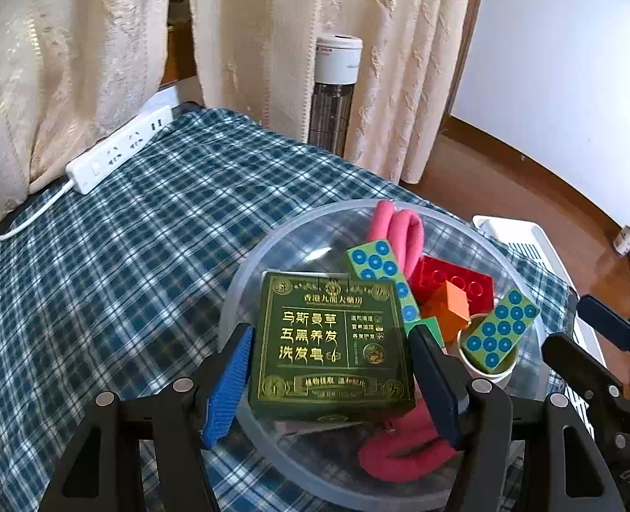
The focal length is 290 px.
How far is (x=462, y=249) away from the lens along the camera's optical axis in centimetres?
22.4

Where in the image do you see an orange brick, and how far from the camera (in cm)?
(450,303), 16.2 cm

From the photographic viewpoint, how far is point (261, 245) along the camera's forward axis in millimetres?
195

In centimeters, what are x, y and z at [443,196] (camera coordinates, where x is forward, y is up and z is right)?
(153.9, 35.0, 75.1)

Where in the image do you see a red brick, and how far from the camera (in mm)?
(464, 279), 199 mm

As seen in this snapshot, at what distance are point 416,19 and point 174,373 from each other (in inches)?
44.55

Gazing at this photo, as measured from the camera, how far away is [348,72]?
1.591ft

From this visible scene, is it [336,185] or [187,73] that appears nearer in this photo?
[336,185]

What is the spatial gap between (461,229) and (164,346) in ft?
0.821

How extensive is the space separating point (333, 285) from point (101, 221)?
0.905 feet

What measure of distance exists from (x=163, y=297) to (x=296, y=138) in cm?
43.0

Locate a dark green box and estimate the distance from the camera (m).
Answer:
(332, 342), 0.107 m

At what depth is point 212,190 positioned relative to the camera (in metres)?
0.281

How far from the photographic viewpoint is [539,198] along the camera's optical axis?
5.526ft

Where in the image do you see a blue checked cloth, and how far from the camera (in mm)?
(120, 240), 232 mm

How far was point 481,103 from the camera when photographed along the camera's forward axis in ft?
5.947

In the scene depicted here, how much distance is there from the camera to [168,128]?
35.9 centimetres

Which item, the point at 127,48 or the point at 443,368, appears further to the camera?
the point at 127,48

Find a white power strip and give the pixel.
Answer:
[118, 152]

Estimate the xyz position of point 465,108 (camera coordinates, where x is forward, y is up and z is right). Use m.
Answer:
(1.940, 1.250, 1.251)

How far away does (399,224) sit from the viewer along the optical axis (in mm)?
210

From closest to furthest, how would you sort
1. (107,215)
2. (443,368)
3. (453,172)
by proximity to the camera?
(443,368), (107,215), (453,172)

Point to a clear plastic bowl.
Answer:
(255, 273)
